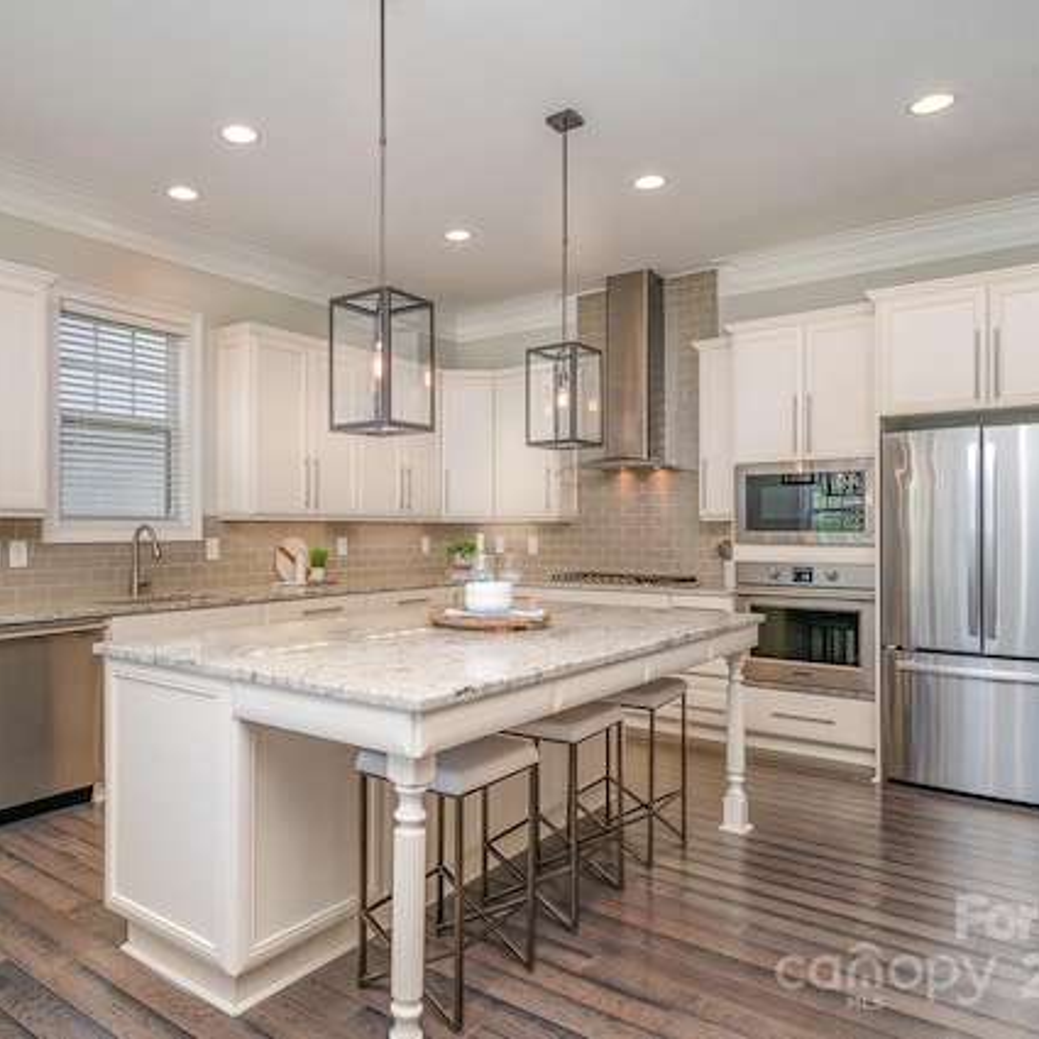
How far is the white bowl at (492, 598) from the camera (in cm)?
305.3
